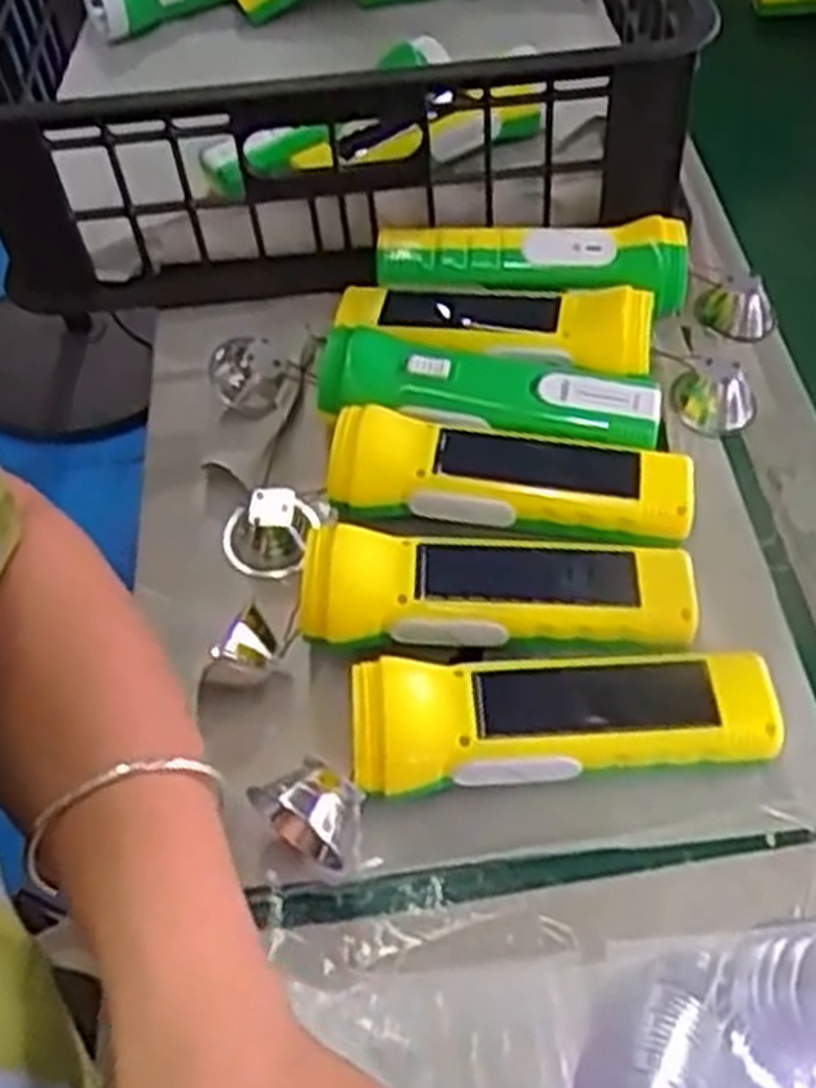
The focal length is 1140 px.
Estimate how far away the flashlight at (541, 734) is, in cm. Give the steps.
Edge pixels: (350, 726), (784, 723)
Actual size ≈ 16.9 cm
Size in the image = √((784 − 350)² + (726 − 723)²) = 434 px
Distance = focal length × actual size ÷ size in the image = 1140 × 16.9 ÷ 434 = 44.4 cm
